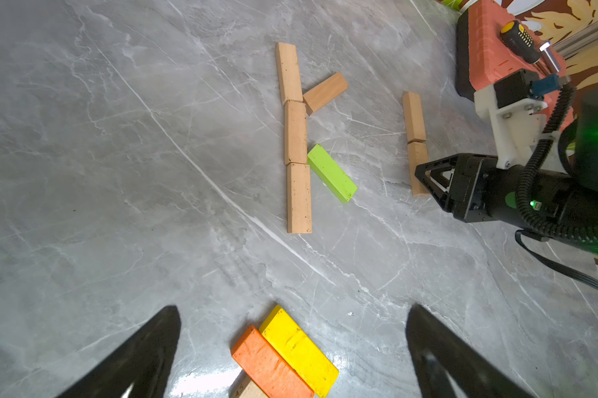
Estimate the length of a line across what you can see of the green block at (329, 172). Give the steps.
Real size ≈ 7.4 cm
Opposite edges: (310, 150), (351, 197)
Apparent size = √((351 − 310)² + (197 − 150)²) = 62 px
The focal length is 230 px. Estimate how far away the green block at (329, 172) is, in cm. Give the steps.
Depth = focal length × real size / apparent size = 230 × 7.4 / 62 = 27.5 cm
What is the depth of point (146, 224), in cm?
21.8
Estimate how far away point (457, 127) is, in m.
0.42
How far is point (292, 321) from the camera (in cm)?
23.3
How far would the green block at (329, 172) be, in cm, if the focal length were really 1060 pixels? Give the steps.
Depth = focal length × real size / apparent size = 1060 × 7.4 / 62 = 126.5 cm
